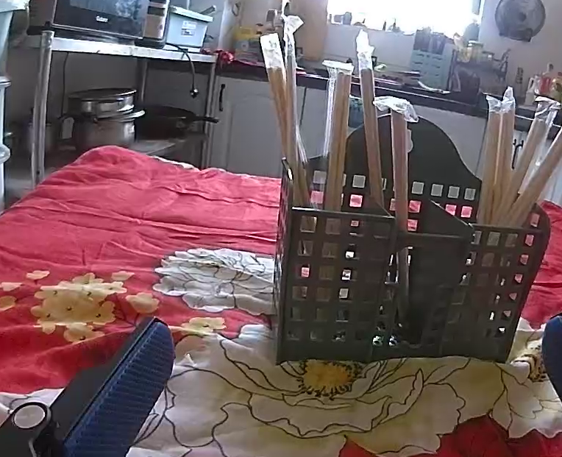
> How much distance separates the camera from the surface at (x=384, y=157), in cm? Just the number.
31.0
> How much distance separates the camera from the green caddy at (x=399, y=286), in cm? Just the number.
27.1
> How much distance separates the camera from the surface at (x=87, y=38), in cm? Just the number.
101.4
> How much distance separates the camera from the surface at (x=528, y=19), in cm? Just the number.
206.2
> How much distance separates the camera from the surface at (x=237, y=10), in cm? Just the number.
229.0
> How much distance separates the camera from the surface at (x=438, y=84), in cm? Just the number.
226.8
